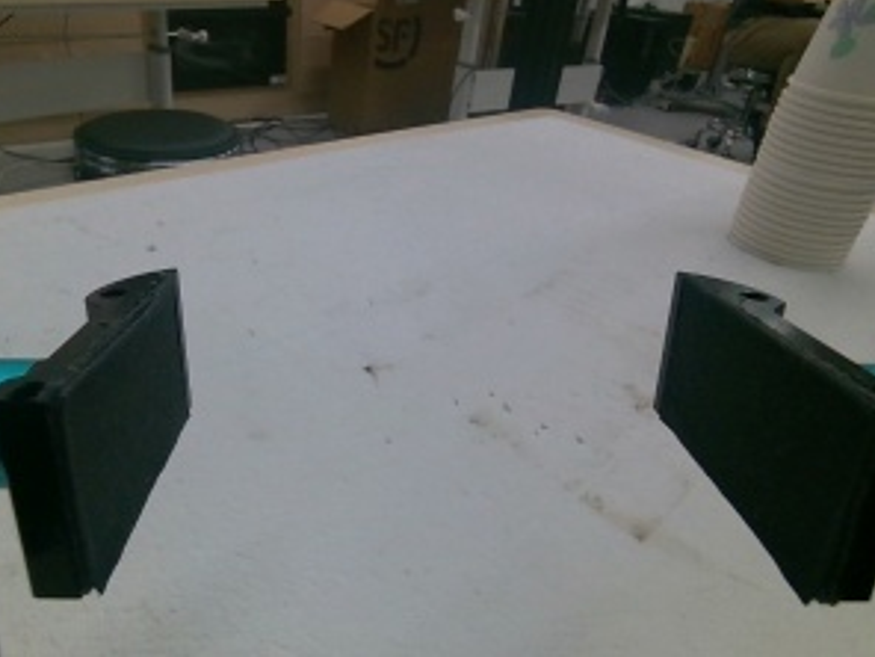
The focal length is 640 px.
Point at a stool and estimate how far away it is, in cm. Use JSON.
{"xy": [128, 143], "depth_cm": 115.5}
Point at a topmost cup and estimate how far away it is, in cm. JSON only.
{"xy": [873, 57], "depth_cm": 35.3}
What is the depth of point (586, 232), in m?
0.436
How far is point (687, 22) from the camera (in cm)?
335.6
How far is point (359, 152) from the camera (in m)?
0.545
